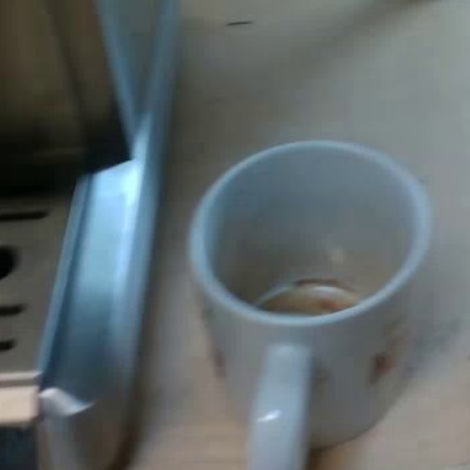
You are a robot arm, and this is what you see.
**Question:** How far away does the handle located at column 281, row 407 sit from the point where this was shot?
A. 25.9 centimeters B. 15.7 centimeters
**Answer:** A.

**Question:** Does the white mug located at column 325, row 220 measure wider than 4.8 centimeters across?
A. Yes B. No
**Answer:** A.

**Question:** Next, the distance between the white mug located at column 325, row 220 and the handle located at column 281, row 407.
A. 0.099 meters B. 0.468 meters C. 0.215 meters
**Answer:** A.

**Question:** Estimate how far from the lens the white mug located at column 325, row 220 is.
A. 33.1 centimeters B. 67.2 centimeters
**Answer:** A.

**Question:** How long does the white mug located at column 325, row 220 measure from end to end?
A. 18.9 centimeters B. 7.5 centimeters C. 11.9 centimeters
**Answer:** C.

